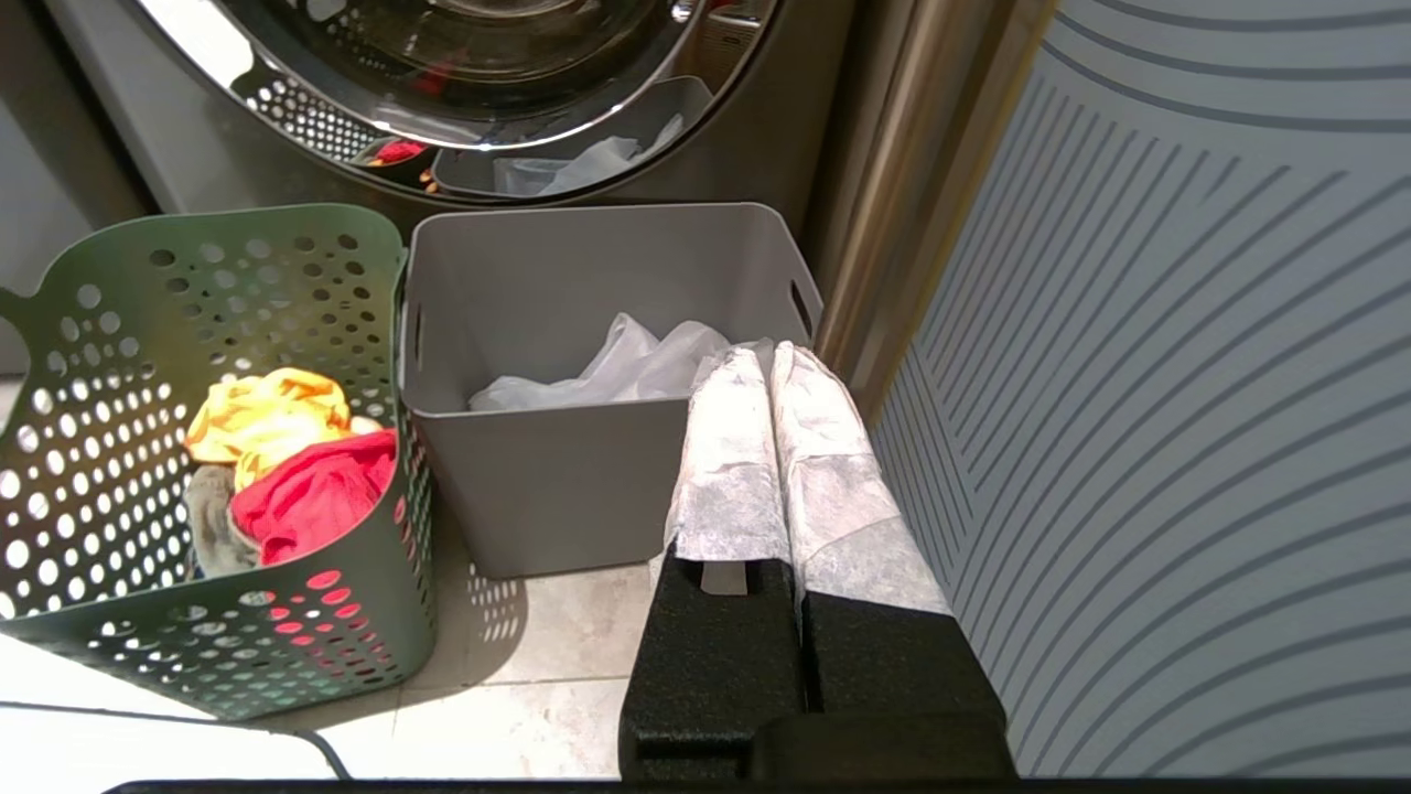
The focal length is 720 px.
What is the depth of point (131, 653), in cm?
46.1
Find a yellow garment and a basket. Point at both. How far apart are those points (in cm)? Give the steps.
Yellow garment: at (267, 415), depth ≈ 69.5 cm
Basket: at (183, 301), depth ≈ 66.2 cm
Difference in the image plane ≈ 12.2 cm
Depth difference = 69.5 - 66.2 = 3.3 cm
Total distance = √(difference in the image plane² + depth difference²) = √(12.2² + 3.3²) = 12.6 cm
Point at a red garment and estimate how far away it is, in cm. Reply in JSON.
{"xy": [305, 503], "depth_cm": 58.2}
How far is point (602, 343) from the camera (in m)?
0.821
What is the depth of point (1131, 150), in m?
0.248
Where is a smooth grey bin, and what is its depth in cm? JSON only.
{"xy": [556, 478], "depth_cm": 60.7}
